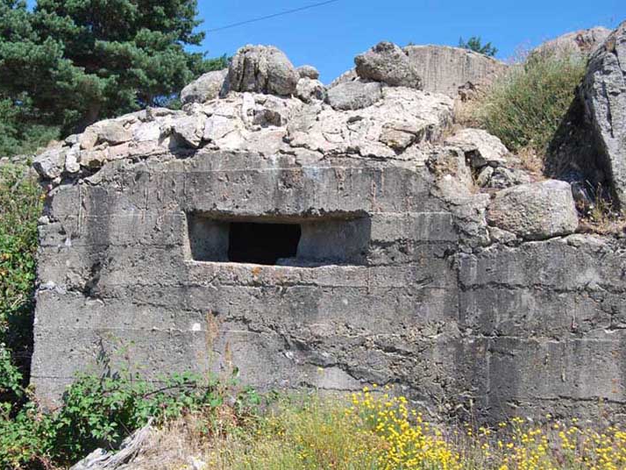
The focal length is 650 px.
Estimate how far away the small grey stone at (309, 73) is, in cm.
580.9
